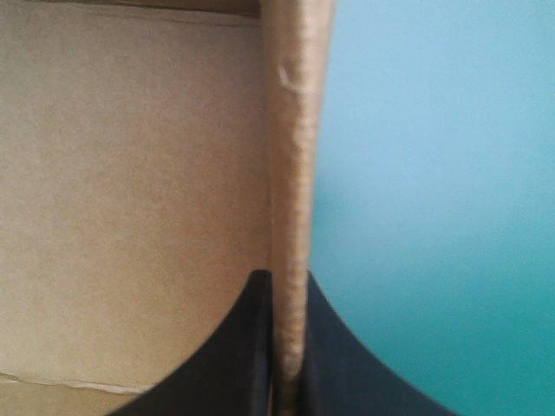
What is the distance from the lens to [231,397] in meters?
0.063

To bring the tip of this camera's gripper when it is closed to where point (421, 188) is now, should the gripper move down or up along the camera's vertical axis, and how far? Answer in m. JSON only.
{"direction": "up", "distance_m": 0.032}

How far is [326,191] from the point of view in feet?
0.740

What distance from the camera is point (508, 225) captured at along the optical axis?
0.763 ft

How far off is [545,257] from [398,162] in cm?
9.8

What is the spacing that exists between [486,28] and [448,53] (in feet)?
0.071

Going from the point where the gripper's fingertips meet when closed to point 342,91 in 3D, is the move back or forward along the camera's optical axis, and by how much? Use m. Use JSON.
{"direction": "forward", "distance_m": 0.098}

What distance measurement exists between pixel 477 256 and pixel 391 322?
59mm

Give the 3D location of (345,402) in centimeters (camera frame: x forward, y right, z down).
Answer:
(6.2, 1.0, 3.1)

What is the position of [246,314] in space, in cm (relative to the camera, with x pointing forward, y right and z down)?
(9.2, -0.6, 2.7)

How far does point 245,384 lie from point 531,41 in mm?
230

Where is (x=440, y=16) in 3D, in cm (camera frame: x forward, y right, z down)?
(21.7, 8.2, -8.6)

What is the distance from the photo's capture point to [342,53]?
0.218 metres

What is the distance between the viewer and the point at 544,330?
0.241m

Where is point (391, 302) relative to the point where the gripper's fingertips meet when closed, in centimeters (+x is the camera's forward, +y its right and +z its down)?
(11.2, 6.1, 3.0)

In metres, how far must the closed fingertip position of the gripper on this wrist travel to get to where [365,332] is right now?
0.132

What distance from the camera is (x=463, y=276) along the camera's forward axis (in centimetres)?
23.5

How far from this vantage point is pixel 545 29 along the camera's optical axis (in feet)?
0.721

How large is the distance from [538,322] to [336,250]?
122 mm

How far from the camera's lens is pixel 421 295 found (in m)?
0.235

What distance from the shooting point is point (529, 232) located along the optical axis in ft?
0.766

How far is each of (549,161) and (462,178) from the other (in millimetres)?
47
